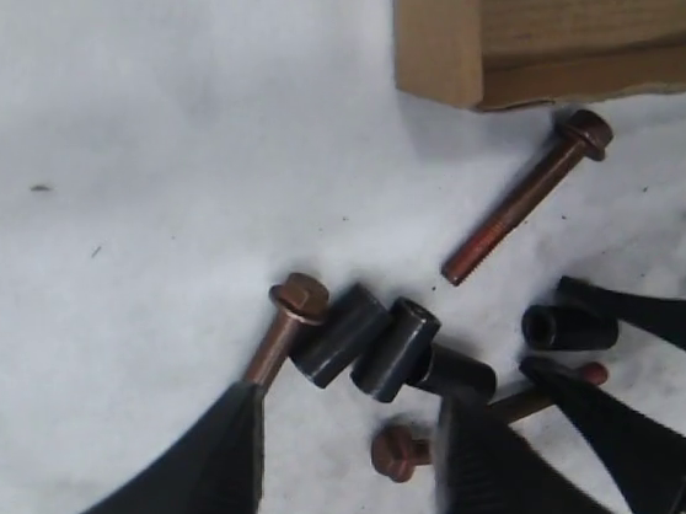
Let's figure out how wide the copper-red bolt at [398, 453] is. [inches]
0.8 inches
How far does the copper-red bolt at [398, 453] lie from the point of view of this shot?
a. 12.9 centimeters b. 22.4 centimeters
b. 22.4 centimeters
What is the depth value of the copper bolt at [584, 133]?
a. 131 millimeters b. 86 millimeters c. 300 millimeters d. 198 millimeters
d. 198 millimeters
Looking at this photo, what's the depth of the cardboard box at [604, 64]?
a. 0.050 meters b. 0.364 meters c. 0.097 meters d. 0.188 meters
d. 0.188 meters
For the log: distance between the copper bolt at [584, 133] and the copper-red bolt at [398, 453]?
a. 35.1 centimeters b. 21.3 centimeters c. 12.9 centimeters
c. 12.9 centimeters
